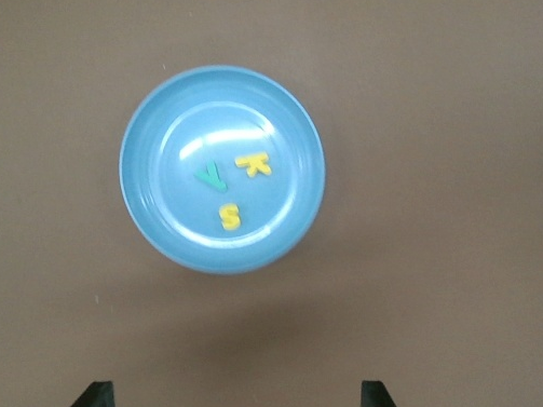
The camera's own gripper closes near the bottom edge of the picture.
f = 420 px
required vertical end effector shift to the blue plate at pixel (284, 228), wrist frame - up by 4 centimeters
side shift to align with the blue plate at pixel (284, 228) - right by 3 centimeters
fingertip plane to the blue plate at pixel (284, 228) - 27 centimeters
